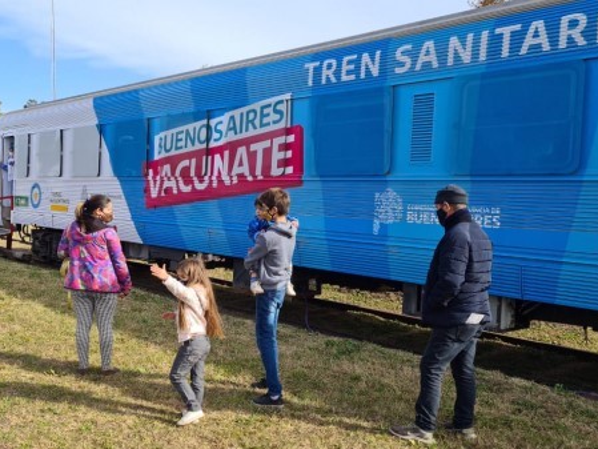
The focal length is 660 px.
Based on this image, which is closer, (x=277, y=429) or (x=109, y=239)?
(x=277, y=429)

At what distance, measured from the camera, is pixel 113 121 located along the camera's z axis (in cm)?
988

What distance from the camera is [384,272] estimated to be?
6.49 meters

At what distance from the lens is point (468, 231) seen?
3.87m

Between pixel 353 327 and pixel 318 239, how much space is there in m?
1.66

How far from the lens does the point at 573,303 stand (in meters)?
5.32

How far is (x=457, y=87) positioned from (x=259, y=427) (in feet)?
11.3

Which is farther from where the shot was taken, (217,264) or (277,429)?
(217,264)

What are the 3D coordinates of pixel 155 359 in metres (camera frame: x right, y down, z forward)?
(-1.27, 1.19, 5.75)

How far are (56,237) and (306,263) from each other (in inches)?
256

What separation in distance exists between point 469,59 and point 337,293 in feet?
18.7

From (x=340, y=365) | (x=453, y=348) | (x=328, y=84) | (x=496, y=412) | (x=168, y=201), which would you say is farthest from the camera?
(x=168, y=201)

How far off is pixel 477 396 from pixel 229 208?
13.0 feet

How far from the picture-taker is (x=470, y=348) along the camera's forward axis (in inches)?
163

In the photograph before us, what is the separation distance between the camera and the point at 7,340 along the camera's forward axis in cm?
620

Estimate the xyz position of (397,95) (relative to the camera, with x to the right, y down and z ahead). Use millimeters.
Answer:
(940, -1236, 6366)

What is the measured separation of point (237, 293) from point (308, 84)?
432cm

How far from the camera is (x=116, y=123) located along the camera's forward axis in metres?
9.82

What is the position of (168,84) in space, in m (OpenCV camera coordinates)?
(-1.80, -1.93, 8.98)

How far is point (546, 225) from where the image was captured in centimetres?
542

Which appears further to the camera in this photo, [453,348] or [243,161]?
[243,161]

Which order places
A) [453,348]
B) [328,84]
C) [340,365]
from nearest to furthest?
[453,348], [340,365], [328,84]

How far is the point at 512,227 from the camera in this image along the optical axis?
5636 millimetres
